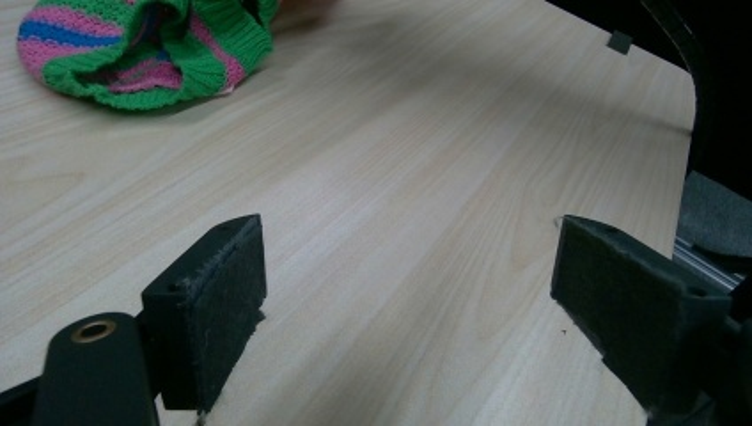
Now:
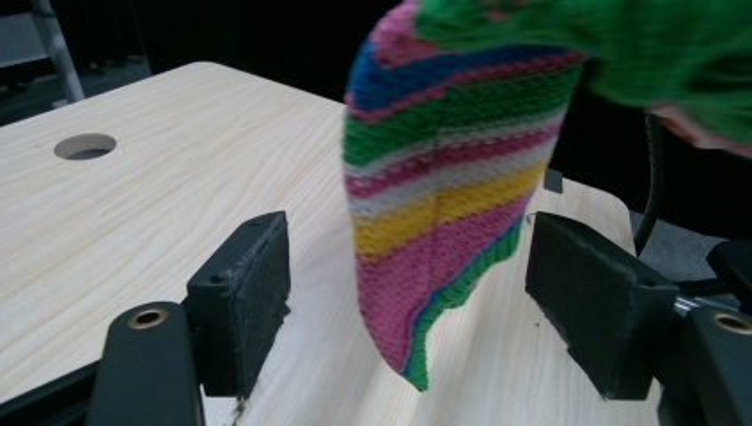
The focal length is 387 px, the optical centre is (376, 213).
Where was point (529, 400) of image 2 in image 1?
[529, 184]
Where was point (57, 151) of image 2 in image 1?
out of view
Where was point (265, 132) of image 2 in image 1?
out of view
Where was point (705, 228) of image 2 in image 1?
out of view
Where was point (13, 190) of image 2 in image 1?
out of view
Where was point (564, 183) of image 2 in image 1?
[632, 49]
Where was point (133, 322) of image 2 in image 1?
on the gripper
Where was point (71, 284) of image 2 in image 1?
out of view
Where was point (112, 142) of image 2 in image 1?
out of view
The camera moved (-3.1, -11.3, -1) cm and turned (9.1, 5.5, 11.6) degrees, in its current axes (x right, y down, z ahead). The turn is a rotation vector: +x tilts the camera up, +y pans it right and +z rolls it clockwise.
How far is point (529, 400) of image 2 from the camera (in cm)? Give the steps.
In image 1: (529, 184)
Lens distortion: small
Corrected for the turn = (529, 184) rotated by (-9.1, -5.5, -11.6) degrees = (485, 220)
Disparity in y = 220 - 400 = -180 px
Pixels from centre = 220 - 213 = 7 px
Depth = (focal length × move down - pixels from centre × move ahead) / disparity = (387 × (-11.3) - 7 × (-1)) / (-180) = (-4373.1 - (-7)) / (-180) = -4366.1 / (-180) = 24.3 cm
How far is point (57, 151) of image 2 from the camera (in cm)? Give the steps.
In image 1: out of view, so can't triangulate
Estimated depth ≈ 36.2 cm
